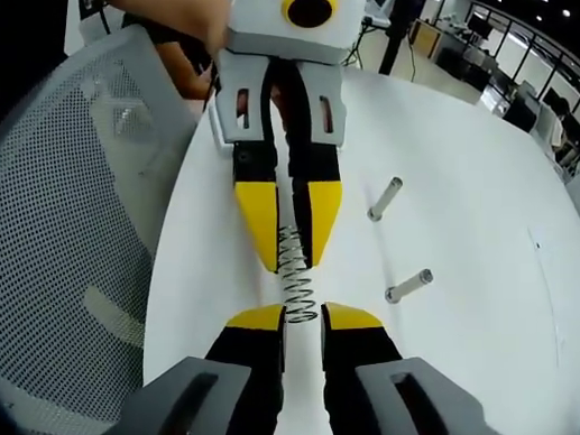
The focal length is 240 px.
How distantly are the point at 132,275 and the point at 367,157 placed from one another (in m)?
0.311

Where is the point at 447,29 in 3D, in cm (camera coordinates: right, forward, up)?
(315.8, 281.8, 372.2)

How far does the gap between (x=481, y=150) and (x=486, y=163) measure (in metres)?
0.043

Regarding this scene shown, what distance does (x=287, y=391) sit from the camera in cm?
14.8

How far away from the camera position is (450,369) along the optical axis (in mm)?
158

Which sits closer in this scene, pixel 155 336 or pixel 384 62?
pixel 155 336

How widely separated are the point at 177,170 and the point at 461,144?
50.9 centimetres

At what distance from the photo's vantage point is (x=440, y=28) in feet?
9.588

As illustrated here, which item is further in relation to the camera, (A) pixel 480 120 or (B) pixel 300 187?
(A) pixel 480 120

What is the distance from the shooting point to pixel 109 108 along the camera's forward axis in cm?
16.5

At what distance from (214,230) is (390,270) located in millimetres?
174

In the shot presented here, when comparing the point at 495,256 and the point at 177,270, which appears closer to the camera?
the point at 177,270

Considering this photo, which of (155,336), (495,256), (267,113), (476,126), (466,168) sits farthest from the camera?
(476,126)

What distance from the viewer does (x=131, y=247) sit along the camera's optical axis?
7.74 inches

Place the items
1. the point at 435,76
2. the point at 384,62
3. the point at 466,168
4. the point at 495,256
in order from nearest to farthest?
the point at 495,256 → the point at 466,168 → the point at 384,62 → the point at 435,76

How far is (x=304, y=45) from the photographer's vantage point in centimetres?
11.1

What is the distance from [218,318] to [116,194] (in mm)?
149

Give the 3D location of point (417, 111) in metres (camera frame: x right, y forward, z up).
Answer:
(0.268, 0.410, 0.219)

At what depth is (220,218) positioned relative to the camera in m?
0.225

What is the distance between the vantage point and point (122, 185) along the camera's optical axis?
0.625 feet

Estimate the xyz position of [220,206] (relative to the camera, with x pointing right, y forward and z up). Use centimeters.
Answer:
(-7.0, 23.2, 1.0)

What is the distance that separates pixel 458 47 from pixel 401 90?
470.8cm

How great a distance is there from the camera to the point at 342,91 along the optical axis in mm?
402
